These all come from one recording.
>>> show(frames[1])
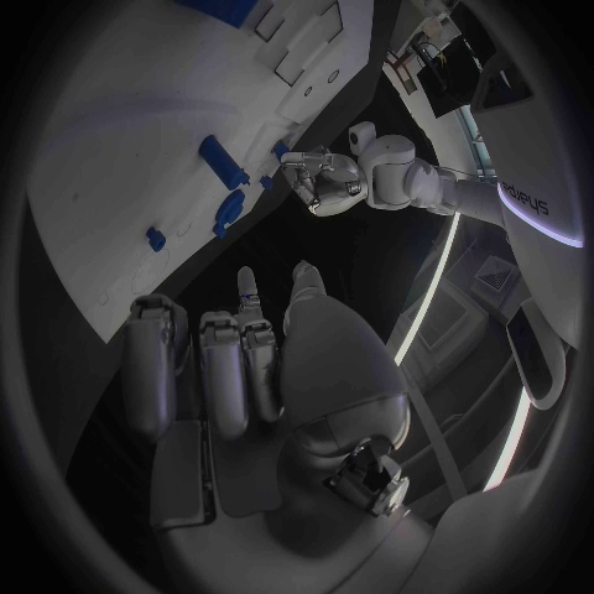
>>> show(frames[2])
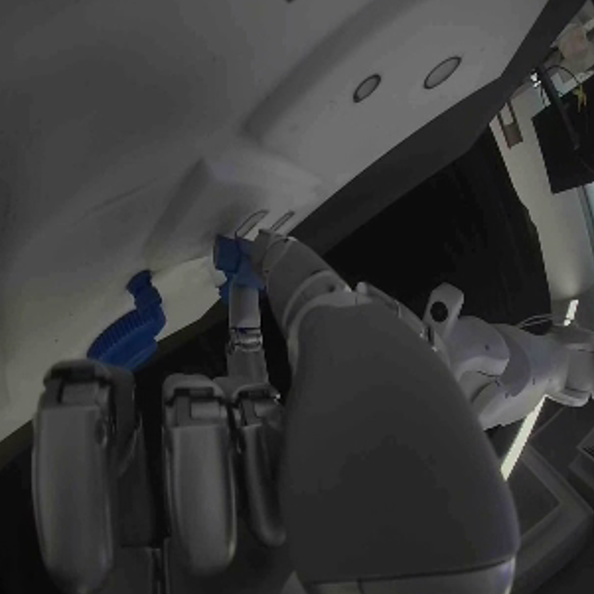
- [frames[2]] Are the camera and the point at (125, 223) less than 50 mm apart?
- No.
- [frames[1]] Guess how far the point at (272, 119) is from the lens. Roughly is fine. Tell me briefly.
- 164 mm from the camera.
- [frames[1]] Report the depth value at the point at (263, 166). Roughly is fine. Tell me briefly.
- Close to 253 mm.
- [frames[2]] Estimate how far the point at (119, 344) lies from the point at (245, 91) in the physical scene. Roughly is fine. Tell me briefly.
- Looks like 141 mm.
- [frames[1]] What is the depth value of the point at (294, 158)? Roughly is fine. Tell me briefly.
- It's about 211 mm away.
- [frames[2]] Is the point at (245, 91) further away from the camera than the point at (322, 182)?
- No.
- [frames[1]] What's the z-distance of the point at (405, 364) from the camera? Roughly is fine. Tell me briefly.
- Depth: 2081 mm.
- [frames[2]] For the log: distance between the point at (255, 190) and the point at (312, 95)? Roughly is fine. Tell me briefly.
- roughly 52 mm
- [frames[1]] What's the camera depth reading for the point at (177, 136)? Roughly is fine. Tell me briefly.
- The camera is 72 mm from the point at (177, 136).
